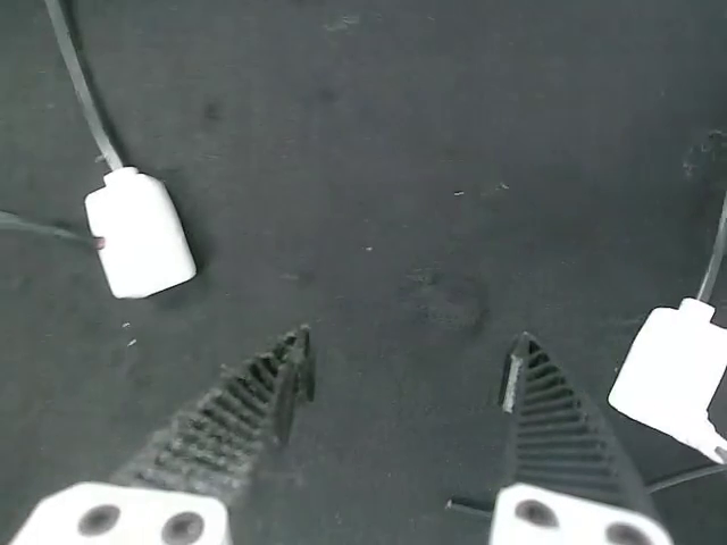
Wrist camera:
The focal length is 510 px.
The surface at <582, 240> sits 8.9 inches from the camera.
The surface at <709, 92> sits 8.5 inches from the camera.
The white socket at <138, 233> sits 8.7 inches from the camera.
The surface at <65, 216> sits 9.5 inches from the camera.
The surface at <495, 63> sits 8.8 inches from the camera.
